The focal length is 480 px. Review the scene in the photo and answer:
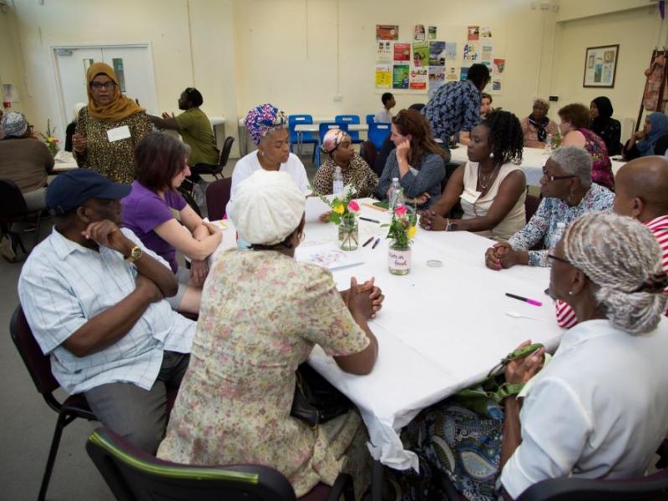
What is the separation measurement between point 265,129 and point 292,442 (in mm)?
2334

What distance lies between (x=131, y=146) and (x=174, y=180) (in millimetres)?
1484

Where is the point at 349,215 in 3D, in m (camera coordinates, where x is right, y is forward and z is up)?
(0.08, 2.38, 0.17)

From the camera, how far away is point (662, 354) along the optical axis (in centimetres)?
104

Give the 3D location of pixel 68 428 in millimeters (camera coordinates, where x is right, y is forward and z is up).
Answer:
(-1315, 2451, -886)

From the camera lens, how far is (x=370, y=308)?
1.69 metres

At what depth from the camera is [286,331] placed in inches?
47.6

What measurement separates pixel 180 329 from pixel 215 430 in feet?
2.51

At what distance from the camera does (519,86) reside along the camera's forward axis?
1026 cm

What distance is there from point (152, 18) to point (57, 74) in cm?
209

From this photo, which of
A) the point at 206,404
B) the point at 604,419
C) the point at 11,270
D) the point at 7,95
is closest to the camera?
the point at 604,419

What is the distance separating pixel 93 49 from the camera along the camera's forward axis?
30.2ft

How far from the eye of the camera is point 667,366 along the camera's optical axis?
1.04m

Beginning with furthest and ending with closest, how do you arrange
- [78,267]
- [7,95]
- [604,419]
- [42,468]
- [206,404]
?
1. [7,95]
2. [42,468]
3. [78,267]
4. [206,404]
5. [604,419]

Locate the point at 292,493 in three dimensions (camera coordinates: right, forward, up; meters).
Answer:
(-0.08, 0.99, -0.50)

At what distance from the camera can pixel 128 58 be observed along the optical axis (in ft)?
30.5

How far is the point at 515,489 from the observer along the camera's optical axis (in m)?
1.07

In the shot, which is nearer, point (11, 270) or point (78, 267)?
point (78, 267)

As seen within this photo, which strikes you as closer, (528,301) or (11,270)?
(528,301)

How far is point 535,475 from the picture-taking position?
1039mm

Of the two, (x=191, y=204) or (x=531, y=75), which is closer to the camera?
(x=191, y=204)

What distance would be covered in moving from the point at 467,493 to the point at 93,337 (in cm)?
124

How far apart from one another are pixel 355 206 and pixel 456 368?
1281mm
